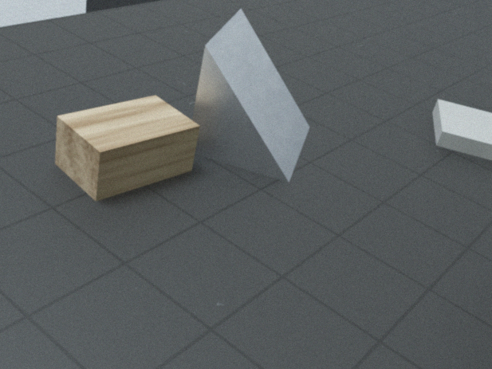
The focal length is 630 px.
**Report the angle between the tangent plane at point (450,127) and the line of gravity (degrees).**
90

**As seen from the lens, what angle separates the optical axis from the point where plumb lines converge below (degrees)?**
59

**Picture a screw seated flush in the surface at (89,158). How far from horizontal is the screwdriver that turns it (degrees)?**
0

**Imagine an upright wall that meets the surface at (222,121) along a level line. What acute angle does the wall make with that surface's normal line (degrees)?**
90

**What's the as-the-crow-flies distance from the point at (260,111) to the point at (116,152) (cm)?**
8.3

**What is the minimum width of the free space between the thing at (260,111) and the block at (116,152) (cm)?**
0.9

